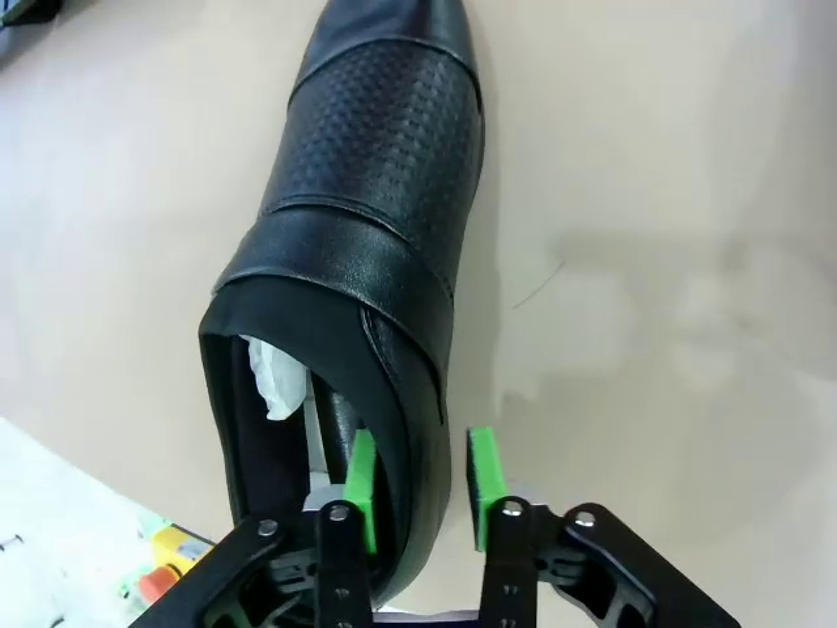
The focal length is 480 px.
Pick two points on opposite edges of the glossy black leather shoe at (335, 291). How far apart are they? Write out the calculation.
Physical span ≈ 6.9 cm
Opposite edges: (218, 280), (451, 303)
Span in pixels = √((451 - 218)² + (303 - 280)²) = 234 px
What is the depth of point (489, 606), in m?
0.075
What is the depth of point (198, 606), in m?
0.072
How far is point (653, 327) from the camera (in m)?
0.177
